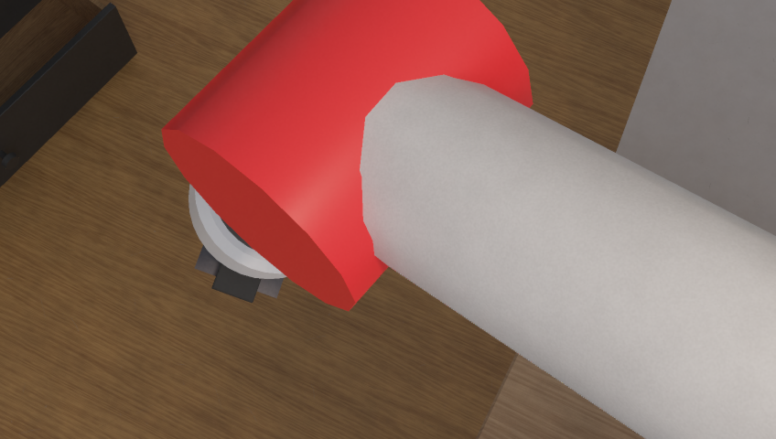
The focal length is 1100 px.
Query: distance from camera to point (x=673, y=258)?
Result: 27.2 cm
Query: Estimate the camera's range to point (x=325, y=326).
Result: 163.9 cm
Query: How far would I have to move to get from point (x=710, y=189) to point (x=325, y=326) in a straight line?
Result: 65.6 cm
Query: distance from camera to point (x=710, y=189)?
Result: 119.8 cm
